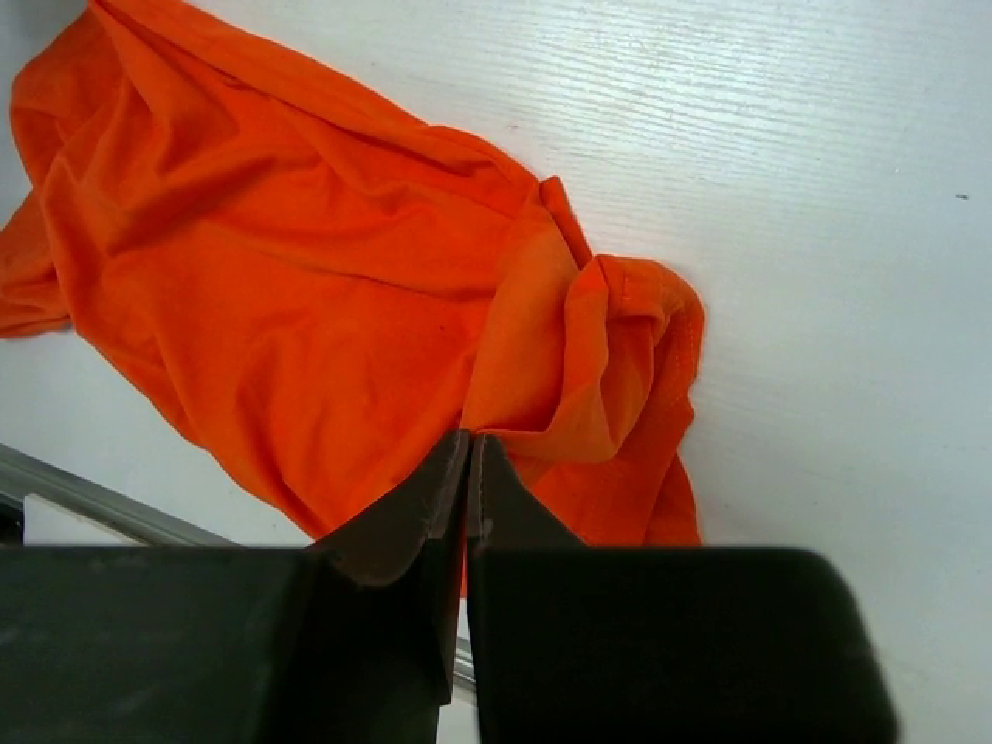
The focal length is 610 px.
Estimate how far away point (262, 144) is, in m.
0.351
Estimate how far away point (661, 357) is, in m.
0.298
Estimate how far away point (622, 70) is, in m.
0.289
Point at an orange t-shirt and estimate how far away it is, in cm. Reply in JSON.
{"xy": [326, 275], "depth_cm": 36.1}
